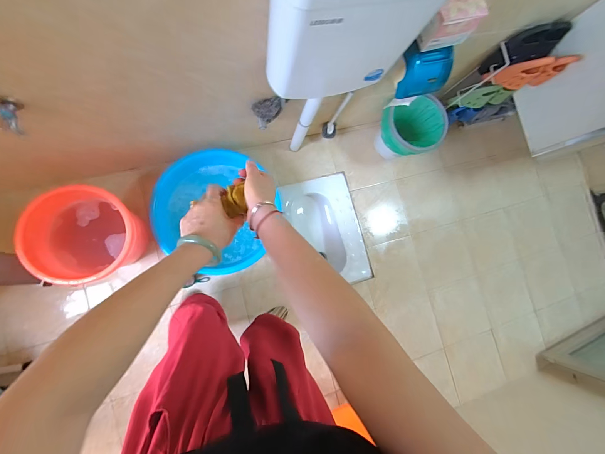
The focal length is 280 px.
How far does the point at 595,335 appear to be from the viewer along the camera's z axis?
1.584 metres

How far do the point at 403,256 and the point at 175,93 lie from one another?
3.975 ft

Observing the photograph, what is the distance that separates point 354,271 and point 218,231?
1.056 metres

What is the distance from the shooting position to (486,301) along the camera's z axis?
4.852 feet

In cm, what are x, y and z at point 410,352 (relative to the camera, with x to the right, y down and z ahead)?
(54.8, 63.8, 140.3)

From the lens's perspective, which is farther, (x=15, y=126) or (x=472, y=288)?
(x=472, y=288)

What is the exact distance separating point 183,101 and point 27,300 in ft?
3.290

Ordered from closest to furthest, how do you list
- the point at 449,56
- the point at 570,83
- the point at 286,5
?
the point at 286,5
the point at 449,56
the point at 570,83

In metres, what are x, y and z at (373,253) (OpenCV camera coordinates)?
(0.362, 0.132, 1.402)

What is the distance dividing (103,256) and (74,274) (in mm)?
103

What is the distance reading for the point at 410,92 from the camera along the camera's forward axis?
87.6cm

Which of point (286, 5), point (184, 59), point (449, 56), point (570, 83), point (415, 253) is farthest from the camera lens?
point (415, 253)

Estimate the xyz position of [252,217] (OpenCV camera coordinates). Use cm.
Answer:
(-7.6, -1.4, 42.2)

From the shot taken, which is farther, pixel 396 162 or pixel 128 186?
pixel 396 162

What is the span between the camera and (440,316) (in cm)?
143.3

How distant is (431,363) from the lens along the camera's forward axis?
4.588 ft

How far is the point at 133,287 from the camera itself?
0.310 metres

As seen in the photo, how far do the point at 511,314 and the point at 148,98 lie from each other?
1912 millimetres

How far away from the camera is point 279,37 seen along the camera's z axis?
0.567 m

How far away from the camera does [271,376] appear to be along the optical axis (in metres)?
0.562

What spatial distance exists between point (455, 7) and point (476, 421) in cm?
172.1

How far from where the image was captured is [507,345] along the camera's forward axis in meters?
1.479

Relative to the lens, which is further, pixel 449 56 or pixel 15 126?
pixel 449 56
